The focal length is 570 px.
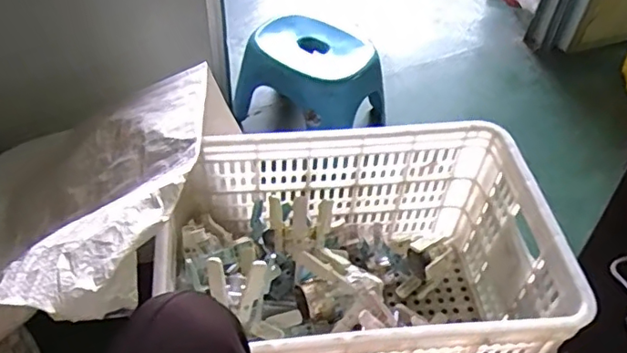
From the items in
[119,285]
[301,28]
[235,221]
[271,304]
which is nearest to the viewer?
[119,285]

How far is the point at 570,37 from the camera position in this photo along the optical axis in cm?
148.6

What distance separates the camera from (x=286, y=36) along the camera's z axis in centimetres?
116.4

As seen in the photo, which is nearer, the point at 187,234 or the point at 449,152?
the point at 187,234

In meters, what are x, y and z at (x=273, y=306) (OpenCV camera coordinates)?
(-0.062, 0.201, 0.875)

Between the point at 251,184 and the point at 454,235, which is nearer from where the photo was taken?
the point at 251,184

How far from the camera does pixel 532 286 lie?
2.760ft

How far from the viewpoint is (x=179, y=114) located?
0.740 meters

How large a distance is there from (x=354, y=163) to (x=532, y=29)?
33.28 inches

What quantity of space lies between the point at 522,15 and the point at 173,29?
3.476ft

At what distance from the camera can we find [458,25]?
1562 millimetres

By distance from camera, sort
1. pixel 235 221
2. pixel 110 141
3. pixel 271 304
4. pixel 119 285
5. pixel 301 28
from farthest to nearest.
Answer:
pixel 301 28
pixel 235 221
pixel 271 304
pixel 110 141
pixel 119 285

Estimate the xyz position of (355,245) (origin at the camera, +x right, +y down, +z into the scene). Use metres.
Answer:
(0.074, 0.123, 1.020)

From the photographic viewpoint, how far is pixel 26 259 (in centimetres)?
50.5

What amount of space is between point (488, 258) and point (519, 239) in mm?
113

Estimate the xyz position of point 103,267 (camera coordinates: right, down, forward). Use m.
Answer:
(-0.186, 0.081, 0.495)

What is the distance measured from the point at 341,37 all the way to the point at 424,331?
2.298ft

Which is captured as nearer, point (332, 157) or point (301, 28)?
point (332, 157)

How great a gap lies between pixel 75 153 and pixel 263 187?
0.986 feet

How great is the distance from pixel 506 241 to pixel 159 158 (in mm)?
540

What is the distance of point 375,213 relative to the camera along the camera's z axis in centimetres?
103.3

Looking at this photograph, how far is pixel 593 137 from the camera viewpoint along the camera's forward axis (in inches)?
51.62

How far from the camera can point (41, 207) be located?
75.4 centimetres
